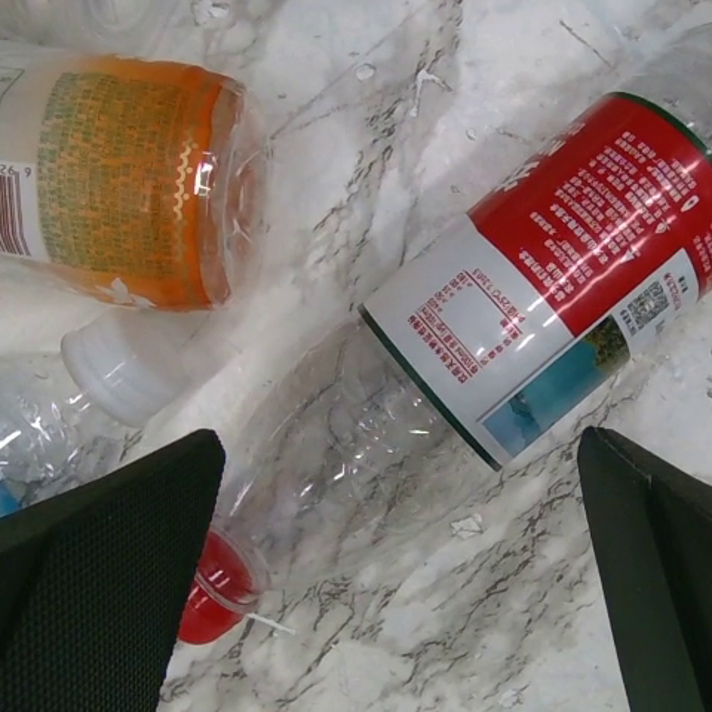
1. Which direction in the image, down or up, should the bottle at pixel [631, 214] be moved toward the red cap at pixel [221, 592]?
down
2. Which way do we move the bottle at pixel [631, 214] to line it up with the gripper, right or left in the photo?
left
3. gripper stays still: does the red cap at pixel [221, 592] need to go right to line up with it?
yes
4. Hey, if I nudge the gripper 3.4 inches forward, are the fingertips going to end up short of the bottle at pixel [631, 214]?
no
